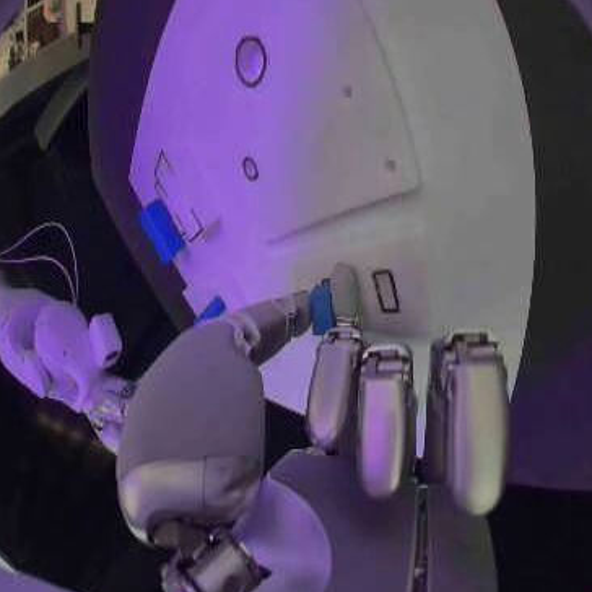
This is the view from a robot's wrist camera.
quick check: the point at column 222, row 147 or the point at column 313, row 147 closer to cam? It's the point at column 313, row 147.
Could you work out the distance between the point at column 222, row 147 and the point at column 465, row 231? roughly 152 millimetres
Tell me the distance from the camera to the point at column 261, row 153. 122 millimetres or so.
